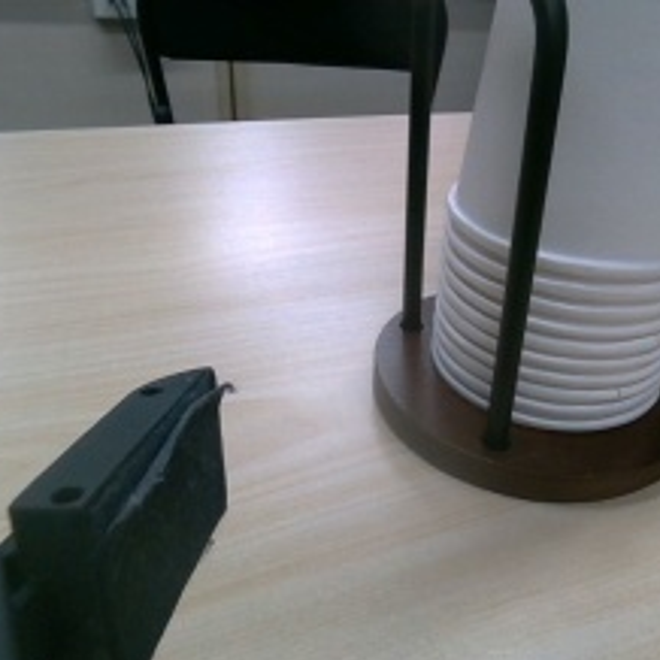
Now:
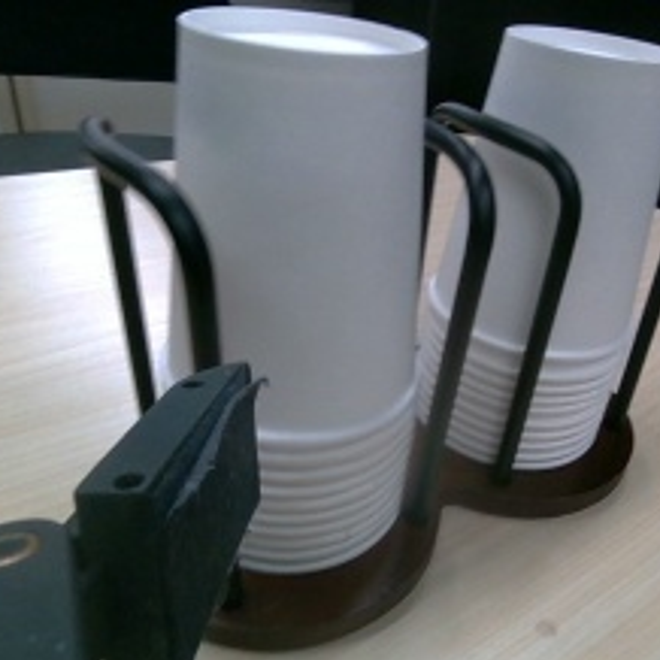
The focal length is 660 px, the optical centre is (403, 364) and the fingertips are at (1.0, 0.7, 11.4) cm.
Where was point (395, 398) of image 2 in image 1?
out of view
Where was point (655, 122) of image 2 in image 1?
out of view
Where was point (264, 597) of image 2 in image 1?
[527, 446]
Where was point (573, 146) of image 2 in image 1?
out of view
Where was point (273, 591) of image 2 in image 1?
[536, 442]
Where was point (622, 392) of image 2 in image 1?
out of view
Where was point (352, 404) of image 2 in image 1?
[647, 238]
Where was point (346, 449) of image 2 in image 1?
[639, 287]
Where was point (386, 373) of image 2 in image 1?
out of view
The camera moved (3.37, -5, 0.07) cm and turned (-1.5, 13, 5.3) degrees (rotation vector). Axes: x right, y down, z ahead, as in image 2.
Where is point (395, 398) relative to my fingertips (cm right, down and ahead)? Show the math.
Same point in image 1: out of view, so can't triangulate
Depth ≈ 18.0 cm
Right of the camera = (x - centre x) × depth / focal length = (395 - 403) × 18.0 / 660 = -0.2 cm
Down from the camera = (y - centre y) × depth / focal length = (398 - 364) × 18.0 / 660 = 0.9 cm
From the fingertips = (right, down, depth) - fingertips = (-0.2, 0.9, 18.0) - (1.0, 0.7, 11.4) = (-1.2, 0.2, 6.6) cm
Between the fingers? no
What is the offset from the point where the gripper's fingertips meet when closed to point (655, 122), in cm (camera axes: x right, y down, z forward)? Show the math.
Same point in image 1: out of view, so can't triangulate
Depth ≈ 19.0 cm
Right of the camera = (x - centre x) × depth / focal length = (655 - 403) × 19.0 / 660 = 7.3 cm
Down from the camera = (y - centre y) × depth / focal length = (122 - 364) × 19.0 / 660 = -7.0 cm
From the fingertips = (right, down, depth) - fingertips = (7.3, -7.0, 19.0) - (1.0, 0.7, 11.4) = (6.3, -7.7, 7.6) cm
Between the fingers? no
